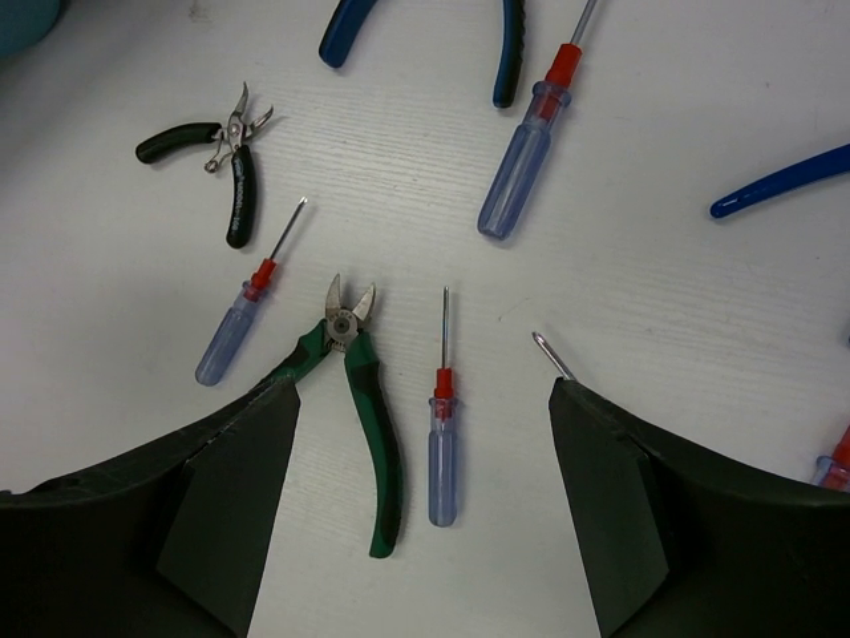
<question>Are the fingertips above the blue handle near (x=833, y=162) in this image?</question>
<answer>No.</answer>
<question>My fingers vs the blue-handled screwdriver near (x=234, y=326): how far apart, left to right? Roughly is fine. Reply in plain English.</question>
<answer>About 0.11 m to the left.</answer>
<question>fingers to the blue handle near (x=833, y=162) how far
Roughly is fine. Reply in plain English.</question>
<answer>It's 0.22 m.</answer>
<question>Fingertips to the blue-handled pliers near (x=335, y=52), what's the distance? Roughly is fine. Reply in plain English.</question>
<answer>roughly 0.23 m</answer>
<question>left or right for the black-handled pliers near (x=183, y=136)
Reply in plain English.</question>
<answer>Going by the photo, left.</answer>
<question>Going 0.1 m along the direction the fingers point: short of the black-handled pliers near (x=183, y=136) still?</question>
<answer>yes</answer>
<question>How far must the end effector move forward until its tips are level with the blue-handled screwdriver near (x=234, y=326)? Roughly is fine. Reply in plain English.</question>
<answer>Around 0.11 m to go.</answer>
